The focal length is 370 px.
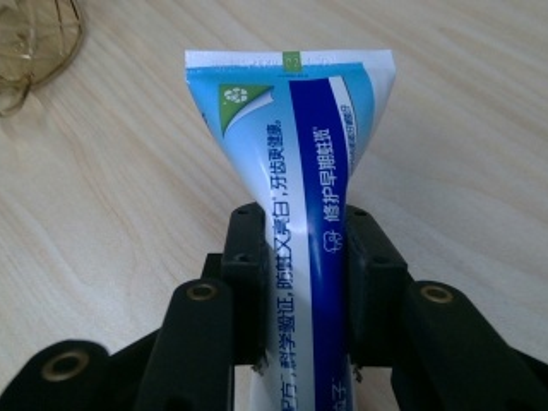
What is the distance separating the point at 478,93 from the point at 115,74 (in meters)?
0.17

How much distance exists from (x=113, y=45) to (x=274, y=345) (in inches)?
7.17

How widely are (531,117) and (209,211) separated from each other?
13.7 centimetres

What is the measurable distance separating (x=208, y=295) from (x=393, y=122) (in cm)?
12.3

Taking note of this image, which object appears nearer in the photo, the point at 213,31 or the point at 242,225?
the point at 242,225

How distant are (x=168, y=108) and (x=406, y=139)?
4.31 inches

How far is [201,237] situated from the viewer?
0.15 meters

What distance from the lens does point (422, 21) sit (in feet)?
0.57

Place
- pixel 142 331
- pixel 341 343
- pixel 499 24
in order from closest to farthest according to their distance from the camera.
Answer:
pixel 341 343 < pixel 142 331 < pixel 499 24

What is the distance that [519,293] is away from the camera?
0.13 metres

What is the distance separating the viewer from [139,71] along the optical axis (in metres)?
0.19

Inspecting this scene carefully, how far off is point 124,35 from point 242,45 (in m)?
0.07

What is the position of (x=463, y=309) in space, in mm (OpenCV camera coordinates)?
(32, 18, 65)

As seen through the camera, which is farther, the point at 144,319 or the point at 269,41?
the point at 269,41

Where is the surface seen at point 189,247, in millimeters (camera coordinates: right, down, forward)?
(-35, 18, 154)

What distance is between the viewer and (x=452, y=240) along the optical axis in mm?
143

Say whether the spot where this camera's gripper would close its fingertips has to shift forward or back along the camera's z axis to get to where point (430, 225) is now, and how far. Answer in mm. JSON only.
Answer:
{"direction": "forward", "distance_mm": 33}

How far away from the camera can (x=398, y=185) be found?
15.2 cm

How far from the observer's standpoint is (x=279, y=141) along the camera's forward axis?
8.2cm

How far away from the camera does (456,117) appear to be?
0.516 ft

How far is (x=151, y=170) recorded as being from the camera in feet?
0.55

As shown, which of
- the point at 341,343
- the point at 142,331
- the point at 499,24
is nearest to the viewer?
the point at 341,343

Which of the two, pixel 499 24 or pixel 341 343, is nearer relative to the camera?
pixel 341 343

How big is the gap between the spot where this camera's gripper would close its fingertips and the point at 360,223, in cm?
2.9

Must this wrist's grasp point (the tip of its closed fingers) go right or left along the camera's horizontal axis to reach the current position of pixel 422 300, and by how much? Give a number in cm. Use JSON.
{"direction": "right", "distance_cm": 2.1}

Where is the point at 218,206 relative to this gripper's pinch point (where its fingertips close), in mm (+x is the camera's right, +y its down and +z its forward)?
(-29, -6, 46)

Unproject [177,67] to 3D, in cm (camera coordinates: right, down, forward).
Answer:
(-4.8, -6.9, 18.4)
